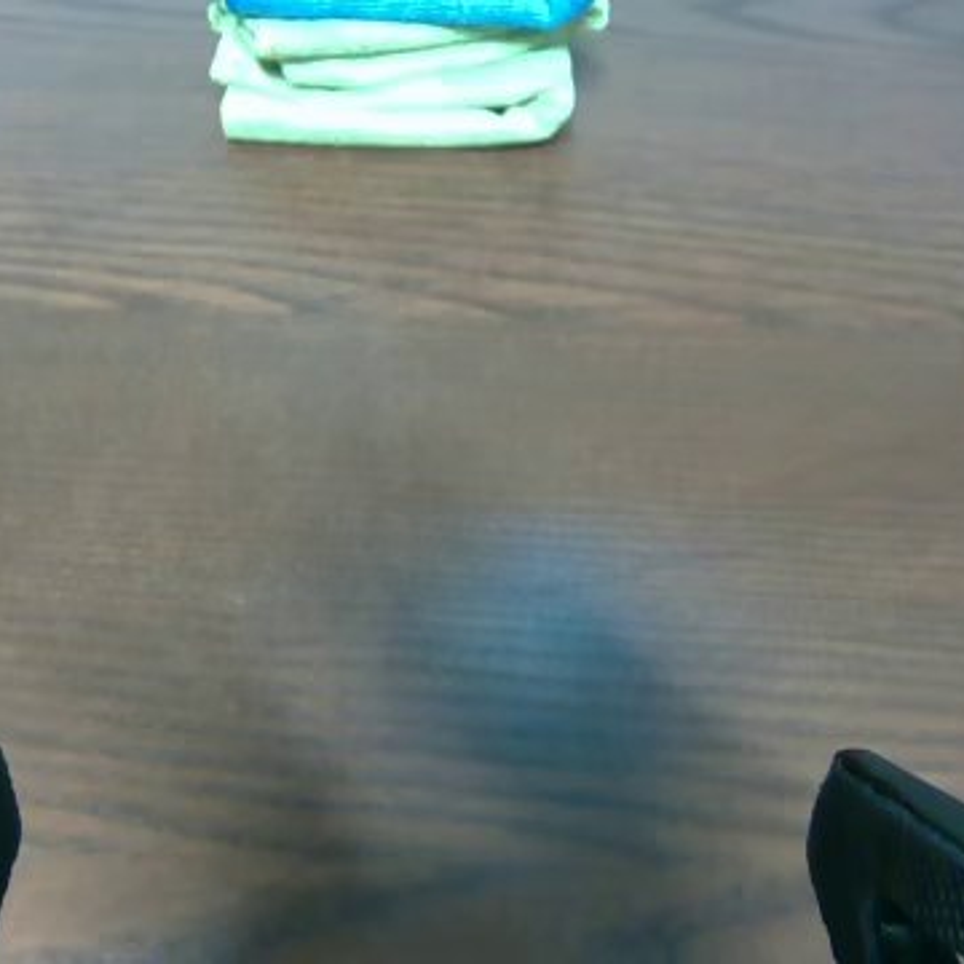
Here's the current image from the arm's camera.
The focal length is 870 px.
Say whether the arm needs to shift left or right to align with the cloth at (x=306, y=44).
My answer: left.
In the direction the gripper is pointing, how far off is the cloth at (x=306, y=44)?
313 mm or so.
